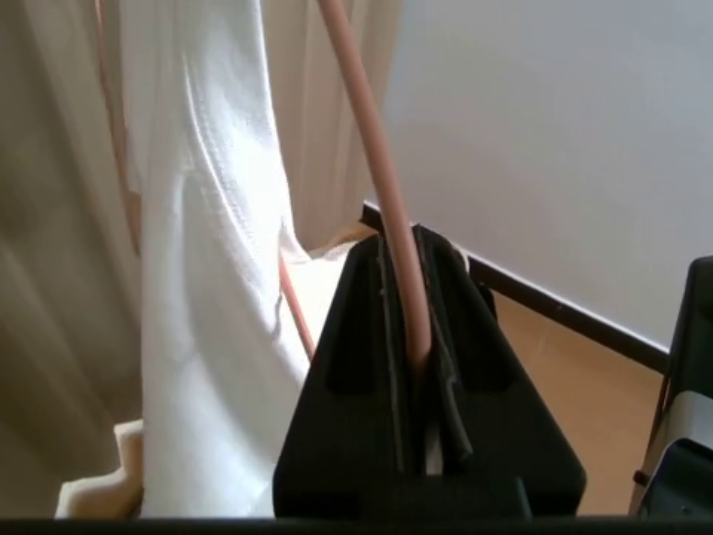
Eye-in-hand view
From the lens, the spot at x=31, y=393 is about 83 cm away.
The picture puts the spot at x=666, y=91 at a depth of 112 cm.
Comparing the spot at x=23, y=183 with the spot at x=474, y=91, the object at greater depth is the spot at x=474, y=91.
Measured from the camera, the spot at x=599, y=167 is 131 cm away.
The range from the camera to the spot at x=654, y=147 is 120 cm.
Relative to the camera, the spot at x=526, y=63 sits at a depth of 127 cm.
